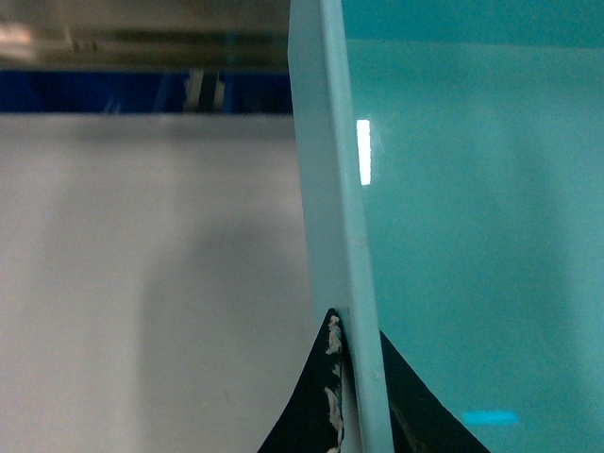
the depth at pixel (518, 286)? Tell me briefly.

About 178mm from the camera.

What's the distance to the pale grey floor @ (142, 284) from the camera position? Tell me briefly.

I'd say 298mm.

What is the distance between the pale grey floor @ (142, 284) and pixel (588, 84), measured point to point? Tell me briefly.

About 318mm apart.

